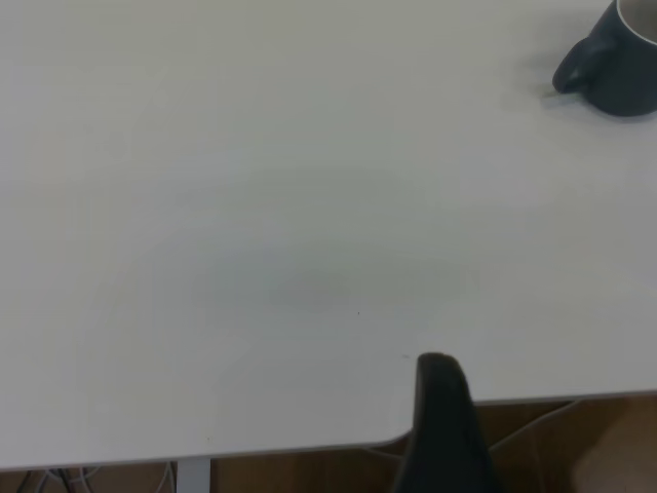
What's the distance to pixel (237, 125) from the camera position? Approx. 564 mm
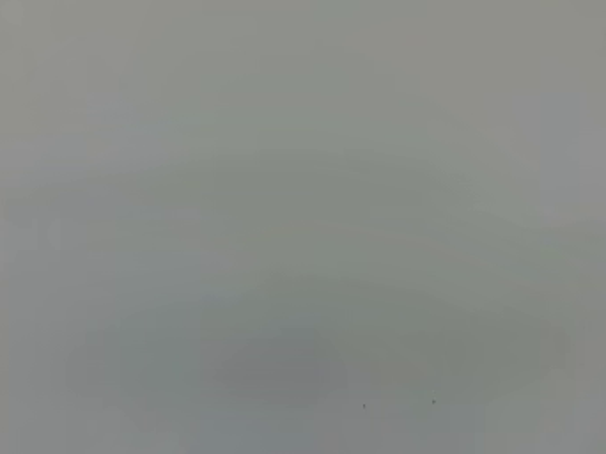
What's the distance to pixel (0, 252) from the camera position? Approx. 524 mm
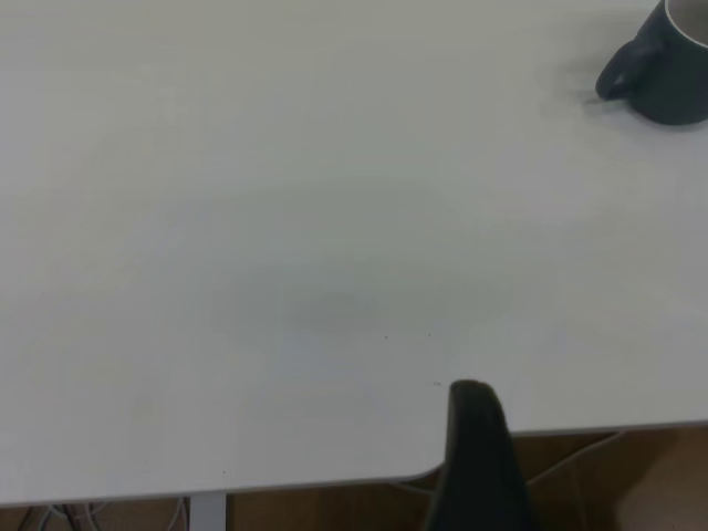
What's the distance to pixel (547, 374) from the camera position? Approx. 477 mm
